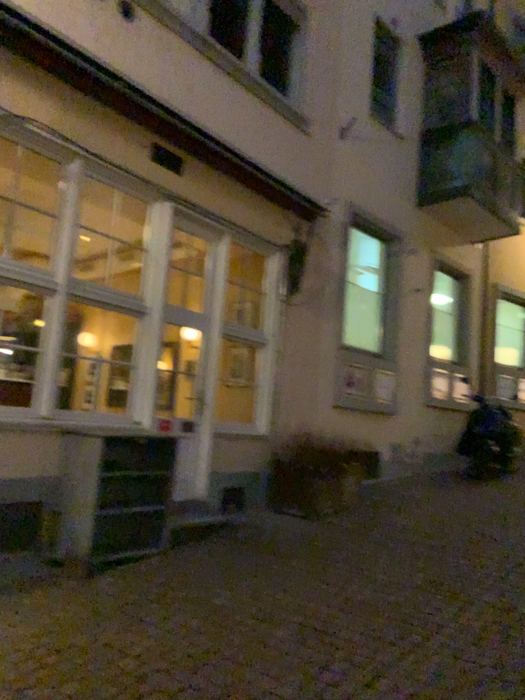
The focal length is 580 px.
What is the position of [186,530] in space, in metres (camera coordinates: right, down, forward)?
(-0.61, 1.53, 4.75)

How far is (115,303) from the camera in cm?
463

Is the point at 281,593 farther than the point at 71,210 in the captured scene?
No

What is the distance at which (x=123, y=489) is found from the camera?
178 inches

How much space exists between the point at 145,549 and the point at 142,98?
3411 mm

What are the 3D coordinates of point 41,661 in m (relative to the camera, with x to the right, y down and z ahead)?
(-0.99, 1.44, 2.63)

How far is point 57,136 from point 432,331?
3023 mm

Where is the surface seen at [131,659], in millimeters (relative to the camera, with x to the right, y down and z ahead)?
(-604, 1468, 2705)

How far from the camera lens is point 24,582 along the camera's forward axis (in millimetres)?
3561

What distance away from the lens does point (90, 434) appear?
4.10 metres

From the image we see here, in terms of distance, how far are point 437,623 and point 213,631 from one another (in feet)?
4.09

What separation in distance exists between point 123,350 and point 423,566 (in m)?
2.81

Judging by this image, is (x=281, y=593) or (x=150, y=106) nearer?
(x=281, y=593)

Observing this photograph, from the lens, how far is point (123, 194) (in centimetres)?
482

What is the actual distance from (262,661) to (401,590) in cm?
133

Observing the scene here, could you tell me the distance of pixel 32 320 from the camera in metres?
4.17

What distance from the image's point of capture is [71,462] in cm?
404

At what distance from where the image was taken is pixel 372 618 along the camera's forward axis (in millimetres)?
3279

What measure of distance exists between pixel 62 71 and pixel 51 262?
134 cm

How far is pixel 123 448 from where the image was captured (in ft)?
14.7
